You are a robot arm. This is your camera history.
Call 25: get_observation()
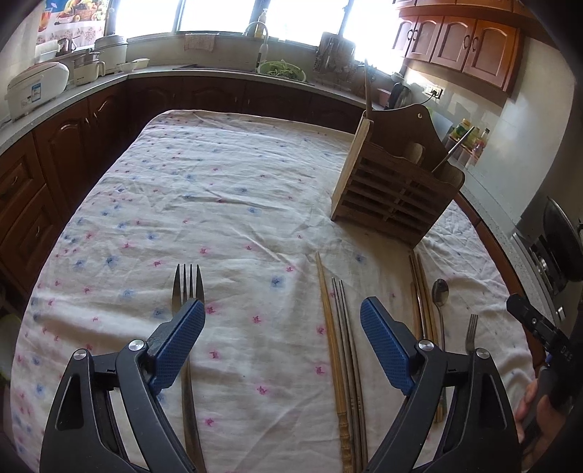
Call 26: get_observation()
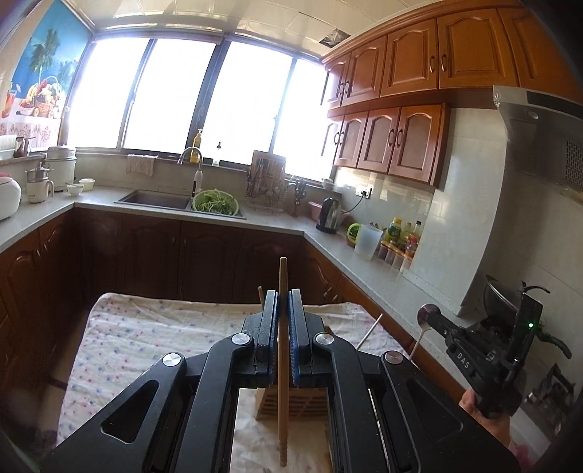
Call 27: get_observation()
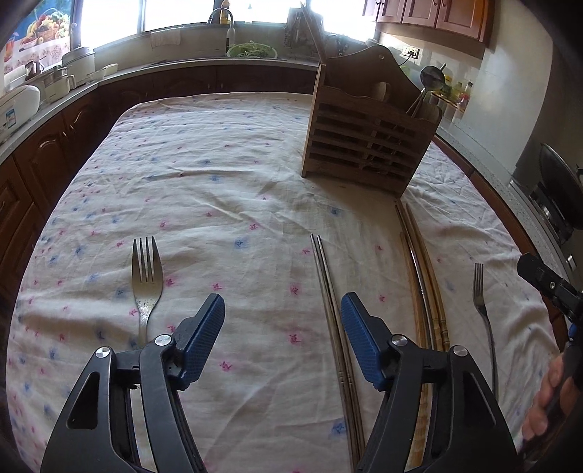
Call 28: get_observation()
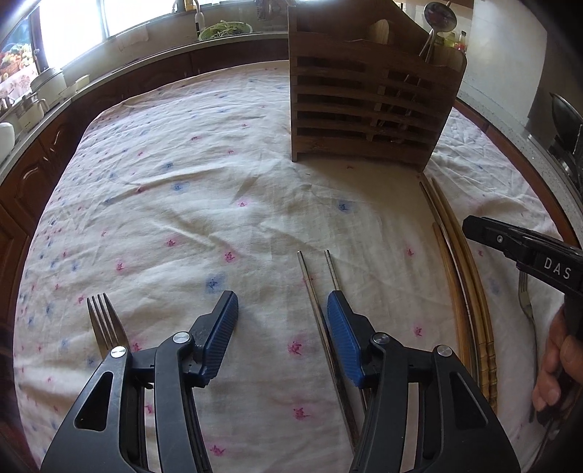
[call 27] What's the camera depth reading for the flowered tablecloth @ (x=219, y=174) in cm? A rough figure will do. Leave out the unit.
25
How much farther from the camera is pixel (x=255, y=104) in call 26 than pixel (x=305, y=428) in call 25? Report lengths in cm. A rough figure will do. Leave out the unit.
157
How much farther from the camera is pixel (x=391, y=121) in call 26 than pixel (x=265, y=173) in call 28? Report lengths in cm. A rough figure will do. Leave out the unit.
87
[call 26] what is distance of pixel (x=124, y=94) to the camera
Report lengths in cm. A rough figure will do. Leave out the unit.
127
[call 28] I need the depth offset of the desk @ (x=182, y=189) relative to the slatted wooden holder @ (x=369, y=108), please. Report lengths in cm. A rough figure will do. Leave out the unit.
3
